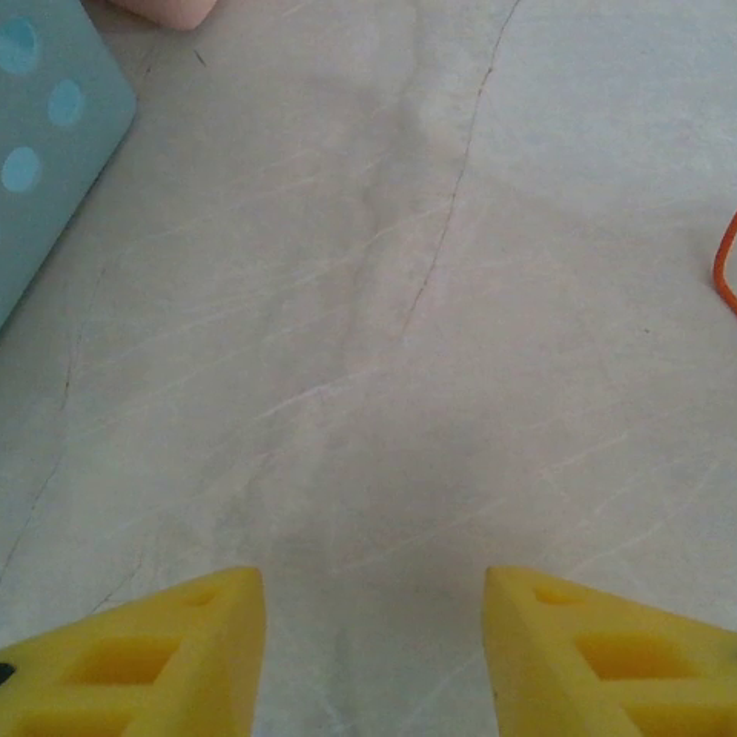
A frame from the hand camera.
The gap between the jaw tips and the pale blue perforated plastic basket located at column 9, row 100 is about 0.098 m.
